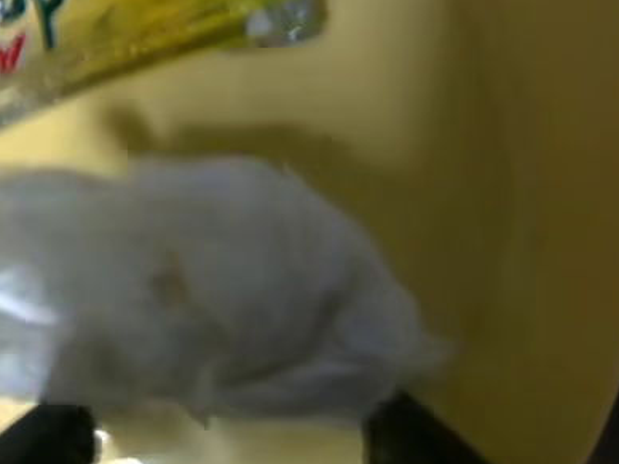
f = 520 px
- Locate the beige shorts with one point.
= no beige shorts in this image
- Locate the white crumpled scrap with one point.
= (182,290)
